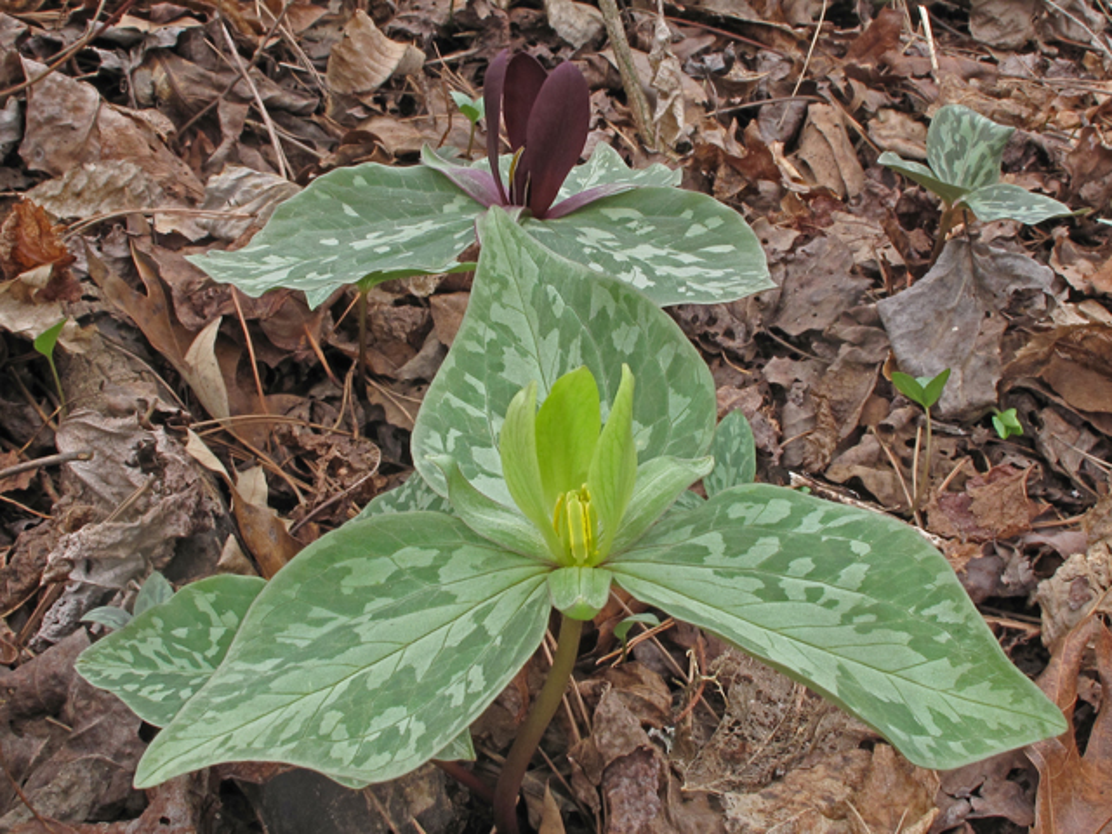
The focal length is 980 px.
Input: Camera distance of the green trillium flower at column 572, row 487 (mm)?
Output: 218
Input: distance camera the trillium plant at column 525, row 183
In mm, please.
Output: 325
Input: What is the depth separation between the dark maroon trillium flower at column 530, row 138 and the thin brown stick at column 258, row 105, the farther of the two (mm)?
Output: 127
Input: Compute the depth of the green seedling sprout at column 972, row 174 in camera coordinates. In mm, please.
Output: 400
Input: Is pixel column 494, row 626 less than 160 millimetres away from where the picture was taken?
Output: No.
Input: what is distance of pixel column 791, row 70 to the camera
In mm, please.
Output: 533
